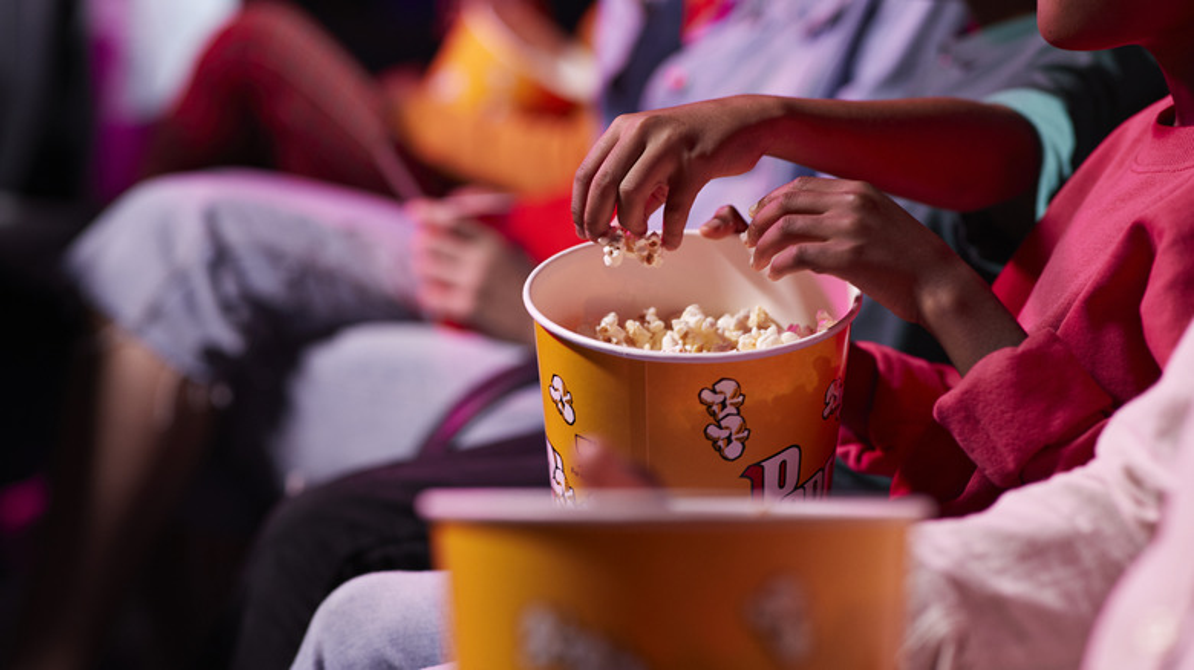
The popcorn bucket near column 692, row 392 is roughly 17.5 centimetres across.
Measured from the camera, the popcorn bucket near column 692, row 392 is 89.8 centimetres away.
